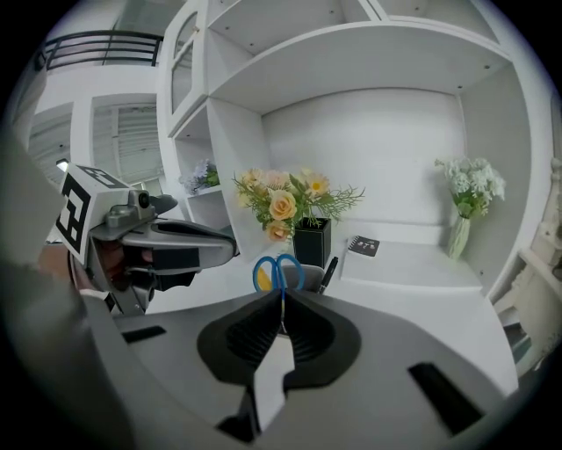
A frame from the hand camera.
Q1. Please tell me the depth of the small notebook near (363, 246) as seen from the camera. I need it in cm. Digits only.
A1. 37.4

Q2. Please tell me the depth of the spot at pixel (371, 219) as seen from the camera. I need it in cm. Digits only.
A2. 40.4

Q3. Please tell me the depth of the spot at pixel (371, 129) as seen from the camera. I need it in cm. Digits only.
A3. 30.1

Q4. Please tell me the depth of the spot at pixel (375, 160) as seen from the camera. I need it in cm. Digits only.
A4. 33.3

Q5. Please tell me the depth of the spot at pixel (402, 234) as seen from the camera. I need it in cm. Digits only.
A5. 35.0

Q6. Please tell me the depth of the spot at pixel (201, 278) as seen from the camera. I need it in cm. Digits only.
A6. 37.7

